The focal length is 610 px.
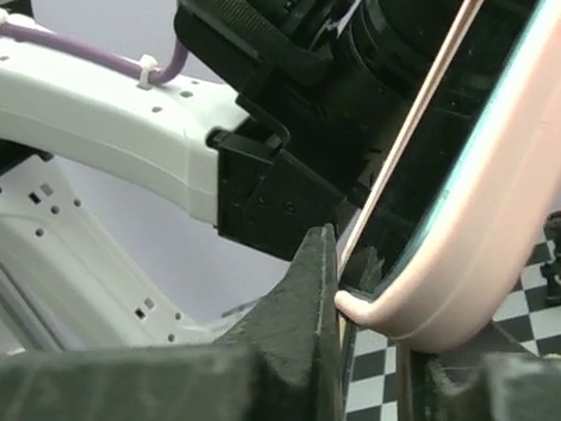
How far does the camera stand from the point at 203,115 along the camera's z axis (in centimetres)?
30.1

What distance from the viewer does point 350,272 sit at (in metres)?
0.115

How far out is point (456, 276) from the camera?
80mm

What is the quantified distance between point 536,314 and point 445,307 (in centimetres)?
51.6

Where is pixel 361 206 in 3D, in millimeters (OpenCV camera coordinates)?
(38, -2, 276)

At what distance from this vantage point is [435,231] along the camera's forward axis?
81mm

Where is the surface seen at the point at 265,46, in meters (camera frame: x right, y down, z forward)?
(-0.005, -0.066, 0.246)

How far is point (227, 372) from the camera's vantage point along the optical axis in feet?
0.133

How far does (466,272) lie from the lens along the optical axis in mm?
80

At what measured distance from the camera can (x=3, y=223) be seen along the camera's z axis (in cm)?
41.1

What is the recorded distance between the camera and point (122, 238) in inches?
30.24

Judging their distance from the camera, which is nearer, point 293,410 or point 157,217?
point 293,410

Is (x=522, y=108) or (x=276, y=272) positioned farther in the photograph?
(x=276, y=272)

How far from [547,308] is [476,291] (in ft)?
1.703

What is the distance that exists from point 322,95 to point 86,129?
0.138m

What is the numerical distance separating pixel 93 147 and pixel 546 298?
16.67 inches

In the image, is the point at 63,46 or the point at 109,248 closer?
the point at 63,46

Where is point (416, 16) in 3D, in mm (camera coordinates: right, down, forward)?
(46, -66, 197)

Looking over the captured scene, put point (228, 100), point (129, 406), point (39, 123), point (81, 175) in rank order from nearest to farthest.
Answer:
point (129, 406) < point (228, 100) < point (39, 123) < point (81, 175)

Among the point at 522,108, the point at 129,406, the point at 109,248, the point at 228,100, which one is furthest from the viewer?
the point at 109,248

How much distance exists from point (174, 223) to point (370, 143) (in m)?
0.531

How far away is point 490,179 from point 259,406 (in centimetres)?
4.8

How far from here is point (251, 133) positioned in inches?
11.48
